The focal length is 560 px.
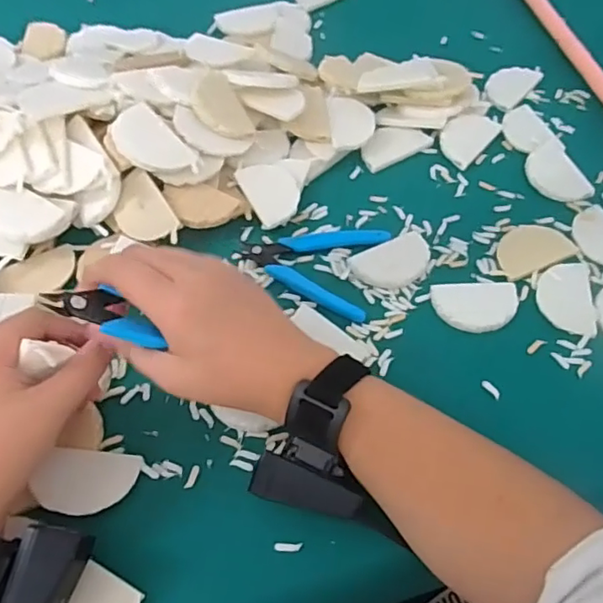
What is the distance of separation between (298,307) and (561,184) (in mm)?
269

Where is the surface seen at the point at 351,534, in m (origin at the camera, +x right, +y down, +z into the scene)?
(0.032, 0.148, 0.336)

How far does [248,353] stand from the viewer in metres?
0.322

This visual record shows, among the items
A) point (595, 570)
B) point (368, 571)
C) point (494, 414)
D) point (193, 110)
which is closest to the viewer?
point (595, 570)

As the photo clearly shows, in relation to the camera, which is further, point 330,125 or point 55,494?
point 330,125

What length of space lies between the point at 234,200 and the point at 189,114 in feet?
0.306

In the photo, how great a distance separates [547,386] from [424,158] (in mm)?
253

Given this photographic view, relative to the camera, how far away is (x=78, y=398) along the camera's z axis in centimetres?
35.6

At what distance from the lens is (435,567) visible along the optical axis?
0.313 metres

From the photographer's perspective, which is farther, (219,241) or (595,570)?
(219,241)

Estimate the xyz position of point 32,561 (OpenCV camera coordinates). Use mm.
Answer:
(-145, 142, 305)

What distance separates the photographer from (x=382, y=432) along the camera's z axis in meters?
0.325

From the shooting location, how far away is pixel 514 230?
483mm

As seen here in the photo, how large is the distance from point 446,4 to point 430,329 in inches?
17.63

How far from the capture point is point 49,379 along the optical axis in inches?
13.58

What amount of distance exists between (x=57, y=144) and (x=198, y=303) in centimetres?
26.4

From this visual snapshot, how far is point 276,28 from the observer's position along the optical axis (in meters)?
0.644

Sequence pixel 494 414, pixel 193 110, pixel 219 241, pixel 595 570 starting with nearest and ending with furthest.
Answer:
pixel 595 570 < pixel 494 414 < pixel 219 241 < pixel 193 110

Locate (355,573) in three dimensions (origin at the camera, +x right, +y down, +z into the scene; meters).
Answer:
(0.034, 0.174, 0.336)

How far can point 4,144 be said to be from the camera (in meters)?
0.498

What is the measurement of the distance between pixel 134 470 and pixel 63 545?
2.90 inches

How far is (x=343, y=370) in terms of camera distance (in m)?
0.337

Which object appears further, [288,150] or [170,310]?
[288,150]
